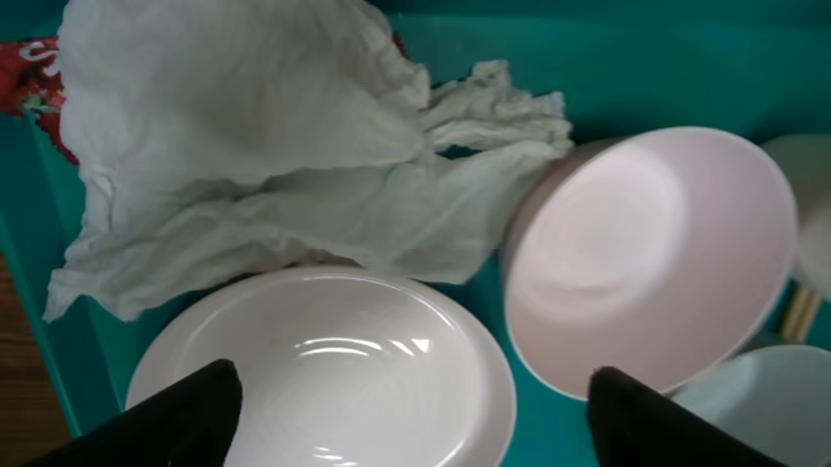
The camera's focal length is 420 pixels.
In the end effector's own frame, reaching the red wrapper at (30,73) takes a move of one hundred fourteen millimetres left, sixty-one millimetres up and sixty-one millimetres forward.
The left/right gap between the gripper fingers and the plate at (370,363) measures twenty-three millimetres left.
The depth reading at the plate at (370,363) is two hundred fourteen millimetres.
